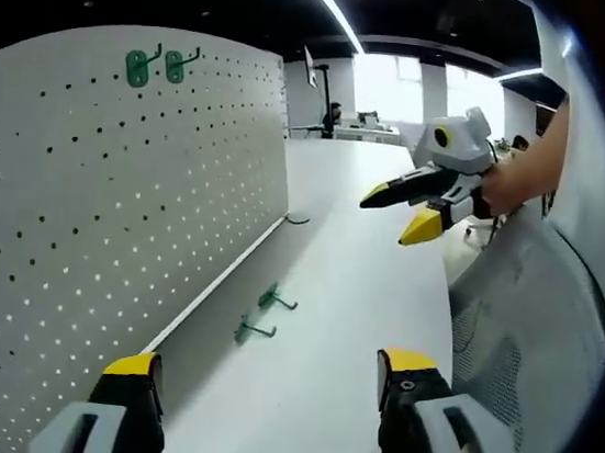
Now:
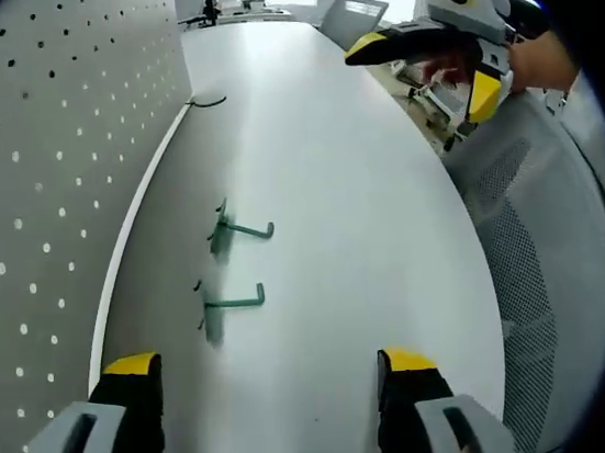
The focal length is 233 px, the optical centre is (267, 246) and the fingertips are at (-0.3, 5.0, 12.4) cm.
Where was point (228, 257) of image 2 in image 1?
[267, 311]
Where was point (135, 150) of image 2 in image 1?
[219, 243]
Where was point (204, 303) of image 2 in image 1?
[242, 324]
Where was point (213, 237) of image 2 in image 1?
[262, 299]
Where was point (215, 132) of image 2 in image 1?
[289, 246]
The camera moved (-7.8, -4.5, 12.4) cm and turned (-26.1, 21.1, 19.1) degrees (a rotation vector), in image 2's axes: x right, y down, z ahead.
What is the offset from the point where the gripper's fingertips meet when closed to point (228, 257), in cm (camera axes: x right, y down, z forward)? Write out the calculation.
Match in image 1: (267, 311)
Lens distortion: small
With the camera's turn undone = (267, 311) rotated by (26.1, -21.1, -19.1) degrees = (183, 216)
Shift in x = 183 - 228 = -45 px
Pixels from centre = 183 - 267 = -84 px
Depth = (focal length · move right - pixels from centre · move ahead) / shift = (233 · (-7.8) - (-84) · 12.4) / (-45) = (-1817.4 - (-1041.6)) / (-45) = -775.8 / (-45) = 17.2 cm
Right of the camera = (x - centre x) · depth / focal length = (228 - 267) · 17.2 / 233 = -2.9 cm
Down from the camera = (y - centre y) · depth / focal length = (257 - 246) · 17.2 / 233 = 0.8 cm
Offset = (right, down, depth) - fingertips = (-2.9, 0.8, 17.2) - (-0.3, 5.0, 12.4) = (-2.6, -4.2, 4.8) cm
If I closed now, would that point be between the fingertips? no
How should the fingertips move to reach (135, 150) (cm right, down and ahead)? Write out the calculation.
Match in image 1: (219, 243)
Lens distortion: too large to triangulate
Depth by eye ≈ 18.5 cm
Right of the camera ≈ -12.7 cm
Down from the camera ≈ -9.3 cm
Offset = (right, down, depth) - fingertips = (-12.7, -9.3, 18.5) - (-0.3, 5.0, 12.4) = (-12.4, -14.3, 6.1) cm
If I closed now, would that point be between the fingertips? no
